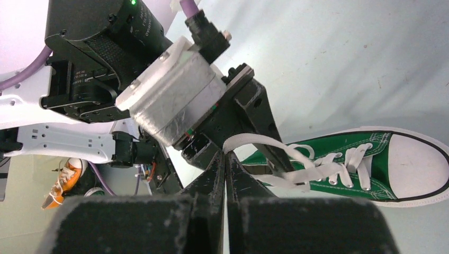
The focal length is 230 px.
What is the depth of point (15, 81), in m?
0.23
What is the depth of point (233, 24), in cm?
50.9
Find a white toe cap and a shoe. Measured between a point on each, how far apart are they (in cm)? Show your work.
White toe cap: at (418, 166), depth ≈ 23.3 cm
Shoe: at (382, 164), depth ≈ 25.3 cm
Offset across the image ≈ 2.4 cm
Depth offset = 25.3 − 23.3 = 2.0 cm
Straight-line distance = √(offset across the image² + depth offset²) = √(2.4² + 2.0²) = 3.1 cm
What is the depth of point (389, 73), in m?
0.29
